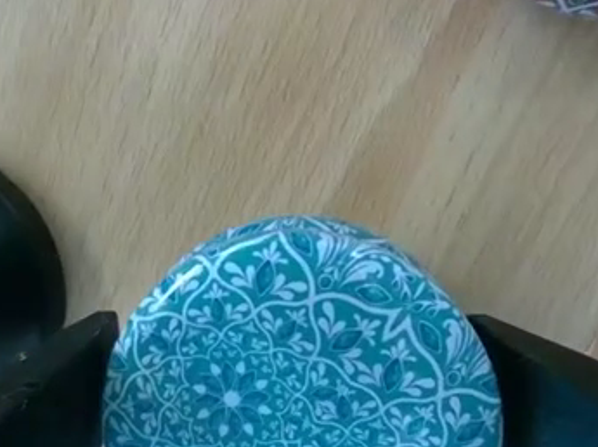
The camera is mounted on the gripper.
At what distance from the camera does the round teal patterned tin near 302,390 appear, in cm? 8.3 centimetres.
